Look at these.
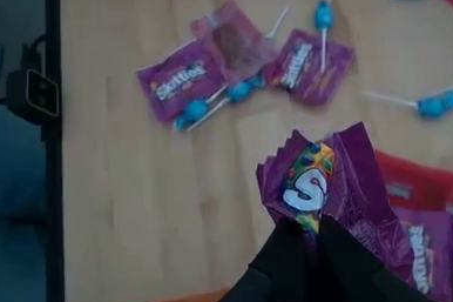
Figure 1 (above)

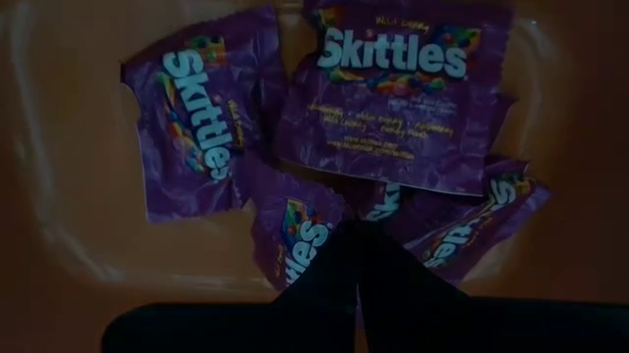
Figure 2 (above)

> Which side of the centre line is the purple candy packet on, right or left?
left
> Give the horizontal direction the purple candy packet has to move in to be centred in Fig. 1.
left
